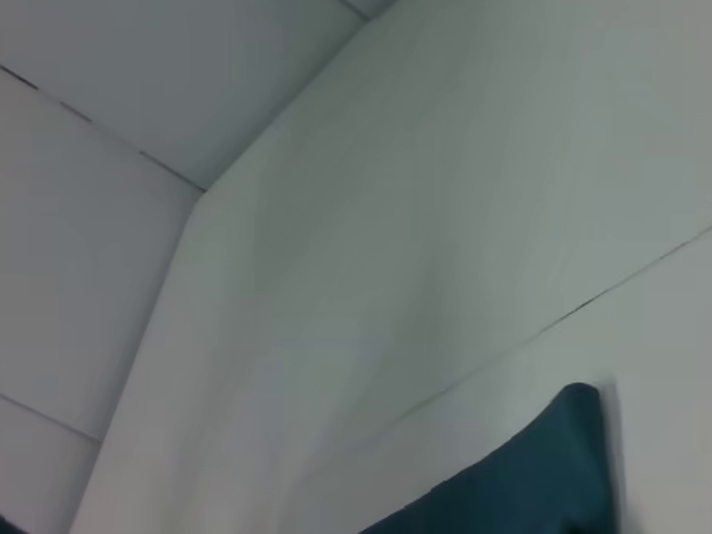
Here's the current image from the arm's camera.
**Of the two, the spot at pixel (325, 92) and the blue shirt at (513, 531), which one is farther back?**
The spot at pixel (325, 92).

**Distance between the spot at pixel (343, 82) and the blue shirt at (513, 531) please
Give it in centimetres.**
Approximately 68.4 centimetres.

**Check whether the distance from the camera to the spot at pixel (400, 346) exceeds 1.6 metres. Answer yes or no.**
No.

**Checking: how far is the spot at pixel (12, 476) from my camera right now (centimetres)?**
Approximately 104.4 centimetres.

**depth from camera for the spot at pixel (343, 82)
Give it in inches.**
Approximately 41.3 inches.

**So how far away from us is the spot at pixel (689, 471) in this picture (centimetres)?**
Approximately 37.7 centimetres.

